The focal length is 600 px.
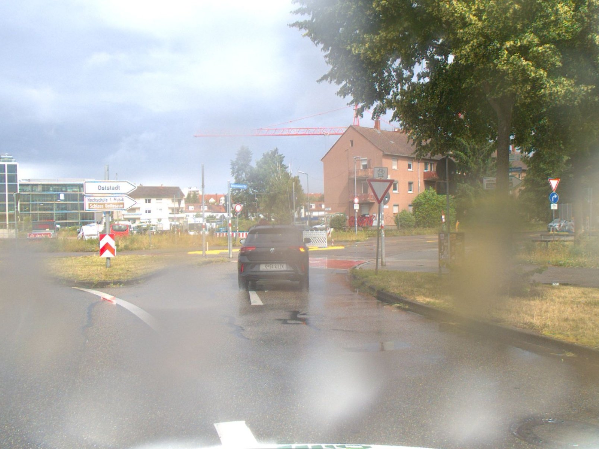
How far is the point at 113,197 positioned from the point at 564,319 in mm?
15608

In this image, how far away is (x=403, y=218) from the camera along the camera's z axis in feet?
231

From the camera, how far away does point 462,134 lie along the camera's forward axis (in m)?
15.3

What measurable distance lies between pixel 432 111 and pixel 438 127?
406 millimetres

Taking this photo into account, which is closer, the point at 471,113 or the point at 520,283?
the point at 520,283

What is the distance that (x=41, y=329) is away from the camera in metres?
19.5

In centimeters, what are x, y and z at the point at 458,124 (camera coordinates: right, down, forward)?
(398, -241, 1523)

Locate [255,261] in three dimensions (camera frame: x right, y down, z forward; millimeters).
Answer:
(-1037, 832, 14211)

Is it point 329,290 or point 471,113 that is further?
point 471,113

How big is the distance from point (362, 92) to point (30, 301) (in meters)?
12.9

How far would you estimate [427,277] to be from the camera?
16.6m

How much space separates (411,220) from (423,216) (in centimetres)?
351

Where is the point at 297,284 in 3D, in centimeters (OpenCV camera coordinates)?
(-4, 134, 1416)

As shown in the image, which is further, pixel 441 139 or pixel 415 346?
pixel 441 139

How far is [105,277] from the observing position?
17.1m

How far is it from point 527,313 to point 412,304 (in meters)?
2.56

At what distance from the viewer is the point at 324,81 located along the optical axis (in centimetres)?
1506

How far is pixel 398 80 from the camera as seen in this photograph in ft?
48.7

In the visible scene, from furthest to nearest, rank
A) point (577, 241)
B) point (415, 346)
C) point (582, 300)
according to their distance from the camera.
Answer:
1. point (577, 241)
2. point (582, 300)
3. point (415, 346)

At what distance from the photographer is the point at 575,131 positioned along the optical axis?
1479cm

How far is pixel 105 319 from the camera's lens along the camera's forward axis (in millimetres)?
10165

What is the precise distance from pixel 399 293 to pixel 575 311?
12.2ft

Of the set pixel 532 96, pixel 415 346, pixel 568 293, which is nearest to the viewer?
pixel 415 346
